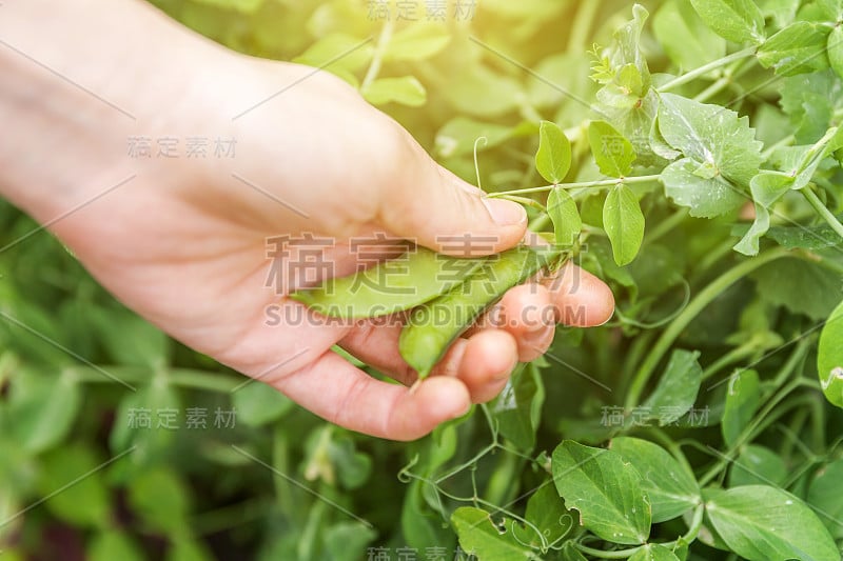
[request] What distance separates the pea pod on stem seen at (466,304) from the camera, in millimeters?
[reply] 332 mm
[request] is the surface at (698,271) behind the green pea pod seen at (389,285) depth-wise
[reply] yes
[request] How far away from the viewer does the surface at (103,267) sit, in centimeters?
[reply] 36.0 cm
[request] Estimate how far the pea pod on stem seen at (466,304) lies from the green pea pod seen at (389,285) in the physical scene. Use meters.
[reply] 0.023 m
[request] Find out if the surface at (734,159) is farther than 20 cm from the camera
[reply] yes
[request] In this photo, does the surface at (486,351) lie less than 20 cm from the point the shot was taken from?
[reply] no
